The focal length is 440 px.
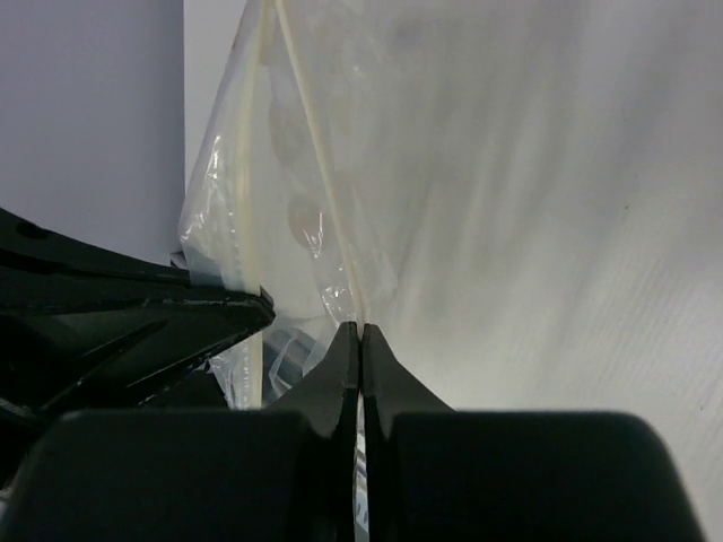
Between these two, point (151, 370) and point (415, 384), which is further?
point (151, 370)

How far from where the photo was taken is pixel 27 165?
51.4cm

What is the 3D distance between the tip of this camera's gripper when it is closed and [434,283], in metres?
0.194

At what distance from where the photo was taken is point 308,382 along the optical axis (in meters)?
0.094

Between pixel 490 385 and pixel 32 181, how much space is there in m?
0.565

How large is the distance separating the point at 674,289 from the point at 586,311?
4.6cm

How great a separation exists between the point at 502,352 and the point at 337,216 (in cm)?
18.3

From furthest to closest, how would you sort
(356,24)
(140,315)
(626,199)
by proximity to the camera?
1. (356,24)
2. (626,199)
3. (140,315)

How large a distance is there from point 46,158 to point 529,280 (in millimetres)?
563

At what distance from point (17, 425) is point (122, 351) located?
0.043m

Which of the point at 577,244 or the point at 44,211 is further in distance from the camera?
the point at 44,211

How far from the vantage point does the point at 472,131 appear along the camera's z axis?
0.944ft

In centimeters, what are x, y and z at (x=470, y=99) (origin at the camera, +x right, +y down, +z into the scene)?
(6.8, -11.4, 28.5)

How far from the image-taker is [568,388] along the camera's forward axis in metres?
0.276

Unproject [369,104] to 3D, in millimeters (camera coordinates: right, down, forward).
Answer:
(3, -134, 344)

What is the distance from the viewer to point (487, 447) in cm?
3.3

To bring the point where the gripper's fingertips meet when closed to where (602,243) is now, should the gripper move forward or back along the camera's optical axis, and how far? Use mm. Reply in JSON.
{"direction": "forward", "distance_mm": 96}

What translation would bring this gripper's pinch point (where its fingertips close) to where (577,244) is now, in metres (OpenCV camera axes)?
(0.124, -0.038, 0.105)

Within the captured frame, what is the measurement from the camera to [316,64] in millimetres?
374

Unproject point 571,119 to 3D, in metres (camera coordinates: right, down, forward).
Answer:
(0.114, -0.087, 0.244)

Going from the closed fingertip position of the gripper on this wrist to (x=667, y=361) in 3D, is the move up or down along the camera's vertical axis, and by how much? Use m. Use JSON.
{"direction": "down", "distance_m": 0.027}

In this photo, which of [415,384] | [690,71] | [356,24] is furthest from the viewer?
[356,24]

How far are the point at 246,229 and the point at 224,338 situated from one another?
0.040 meters

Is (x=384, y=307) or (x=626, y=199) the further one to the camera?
(x=384, y=307)

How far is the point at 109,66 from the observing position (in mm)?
529

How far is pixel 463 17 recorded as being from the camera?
0.909 feet

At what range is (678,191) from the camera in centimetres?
21.5
